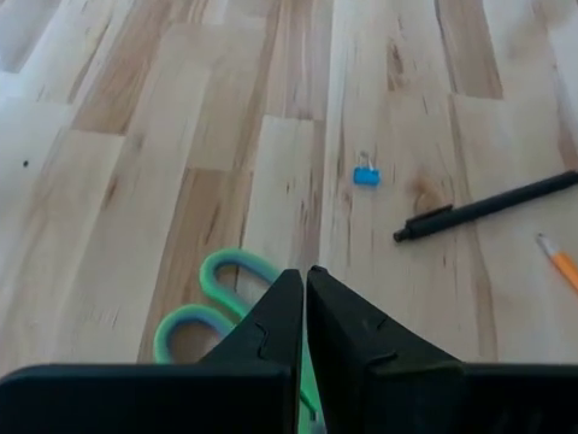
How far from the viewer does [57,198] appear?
0.755 feet

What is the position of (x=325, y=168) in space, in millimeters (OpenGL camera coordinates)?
(24, 32, -256)

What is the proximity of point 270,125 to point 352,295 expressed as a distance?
0.657 ft

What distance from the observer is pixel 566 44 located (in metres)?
0.334

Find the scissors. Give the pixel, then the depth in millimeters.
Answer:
(217,287), 203 millimeters

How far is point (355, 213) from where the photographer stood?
0.242m

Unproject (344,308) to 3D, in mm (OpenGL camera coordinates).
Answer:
(11, -18, -79)

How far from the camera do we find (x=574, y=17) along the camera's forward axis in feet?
1.154

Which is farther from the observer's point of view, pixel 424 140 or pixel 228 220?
pixel 424 140

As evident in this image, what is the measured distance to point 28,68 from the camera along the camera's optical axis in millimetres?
276

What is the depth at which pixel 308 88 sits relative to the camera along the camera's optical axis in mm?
288

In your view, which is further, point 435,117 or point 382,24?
point 382,24

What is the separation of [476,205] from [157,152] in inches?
8.05

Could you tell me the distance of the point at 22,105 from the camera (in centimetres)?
26.0

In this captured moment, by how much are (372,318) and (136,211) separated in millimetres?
190

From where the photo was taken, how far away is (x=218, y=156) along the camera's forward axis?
254 mm

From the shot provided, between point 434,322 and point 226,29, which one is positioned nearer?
point 434,322

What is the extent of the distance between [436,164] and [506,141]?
0.058 metres
